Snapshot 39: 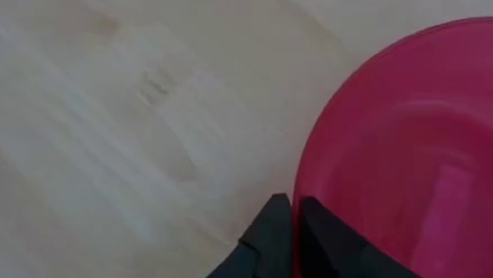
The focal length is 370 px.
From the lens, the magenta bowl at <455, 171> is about 13.8cm away.
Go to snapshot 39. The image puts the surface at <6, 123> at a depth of 15.7cm.
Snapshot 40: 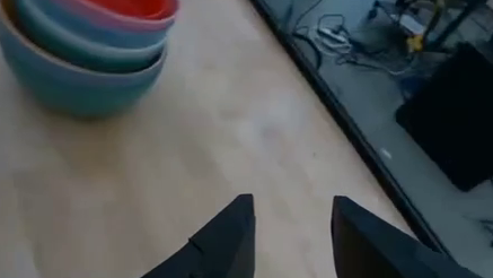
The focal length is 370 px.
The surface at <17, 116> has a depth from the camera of 39.9cm.
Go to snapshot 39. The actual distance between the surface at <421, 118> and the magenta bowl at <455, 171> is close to 2.5cm.
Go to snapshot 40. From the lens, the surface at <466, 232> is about 184.8cm away.
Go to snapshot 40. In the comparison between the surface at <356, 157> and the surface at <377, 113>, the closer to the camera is the surface at <356, 157>.
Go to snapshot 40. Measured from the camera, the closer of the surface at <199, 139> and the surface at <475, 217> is the surface at <199, 139>.
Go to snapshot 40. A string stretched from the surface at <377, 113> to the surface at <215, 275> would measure 230.2cm.
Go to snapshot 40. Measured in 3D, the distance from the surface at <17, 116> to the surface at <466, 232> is 206.7cm.
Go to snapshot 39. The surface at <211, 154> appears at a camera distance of 14.9cm.
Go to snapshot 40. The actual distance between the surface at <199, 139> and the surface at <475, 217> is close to 202.9cm.
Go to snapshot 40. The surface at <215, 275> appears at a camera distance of 6.2cm.
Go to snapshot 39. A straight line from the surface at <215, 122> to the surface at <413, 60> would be 7.7cm long.
